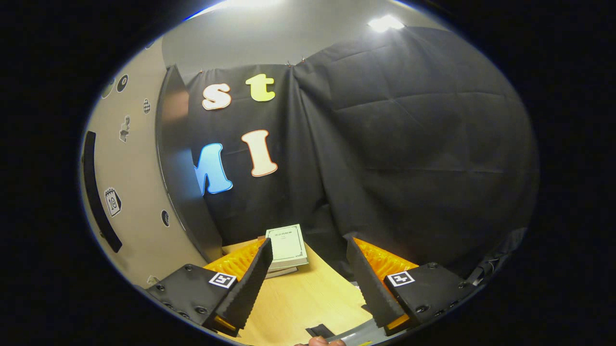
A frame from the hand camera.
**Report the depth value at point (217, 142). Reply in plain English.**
73.9 centimeters, roughly.

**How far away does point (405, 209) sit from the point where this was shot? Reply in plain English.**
59.0 centimeters.

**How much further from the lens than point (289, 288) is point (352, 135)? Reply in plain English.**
It's 31.4 centimeters deeper.

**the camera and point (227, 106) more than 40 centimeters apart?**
yes

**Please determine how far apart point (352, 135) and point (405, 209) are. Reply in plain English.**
approx 48.8 centimeters

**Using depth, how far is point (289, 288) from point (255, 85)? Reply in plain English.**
roughly 128.7 centimeters

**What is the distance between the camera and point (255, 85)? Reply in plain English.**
84.0 centimeters, roughly.

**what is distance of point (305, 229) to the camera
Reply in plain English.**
99.7 centimeters from the camera.

